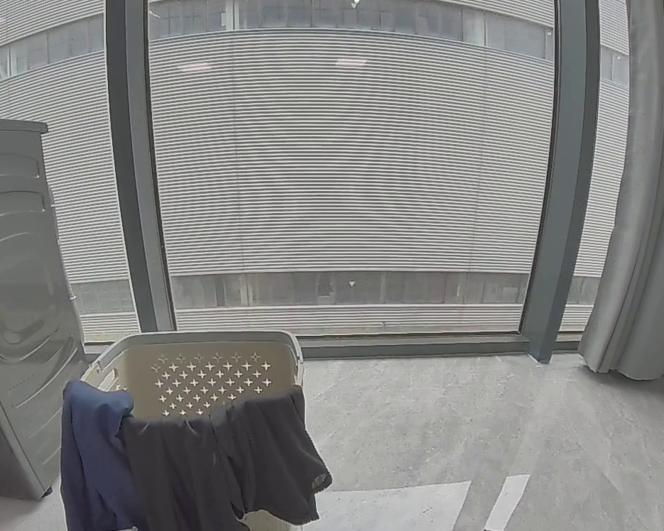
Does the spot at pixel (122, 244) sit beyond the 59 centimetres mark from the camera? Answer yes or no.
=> Yes
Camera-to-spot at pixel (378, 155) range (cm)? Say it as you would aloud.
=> One hundred twenty-eight centimetres
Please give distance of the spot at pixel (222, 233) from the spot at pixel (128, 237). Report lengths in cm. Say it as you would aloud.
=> Thirty-three centimetres
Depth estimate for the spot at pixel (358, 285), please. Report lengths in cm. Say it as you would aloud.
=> One hundred thirty-nine centimetres
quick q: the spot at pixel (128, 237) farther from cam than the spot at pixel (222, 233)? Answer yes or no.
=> No
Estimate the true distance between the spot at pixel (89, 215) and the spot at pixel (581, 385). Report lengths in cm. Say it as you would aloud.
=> One hundred ninety-two centimetres
